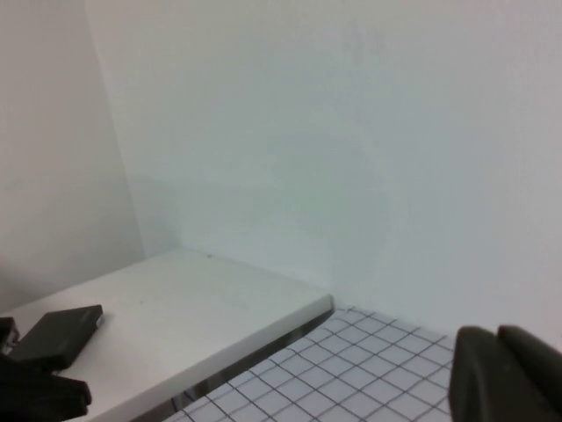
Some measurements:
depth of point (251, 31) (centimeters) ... 83.7
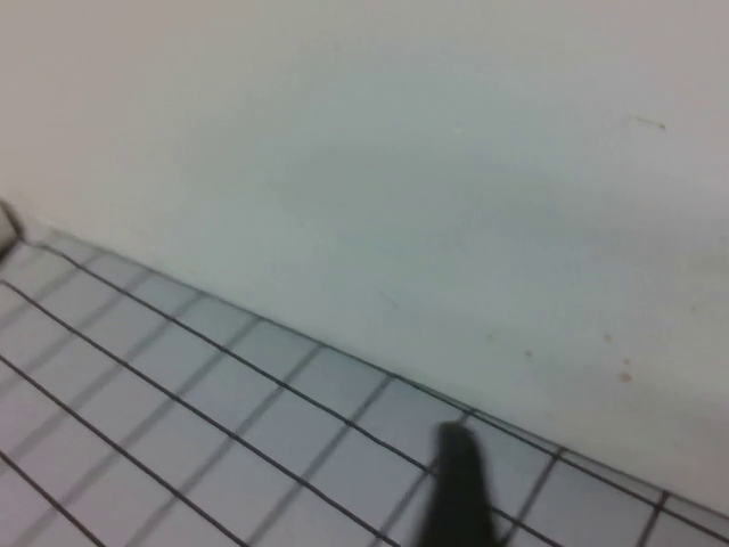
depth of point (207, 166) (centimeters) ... 32.5
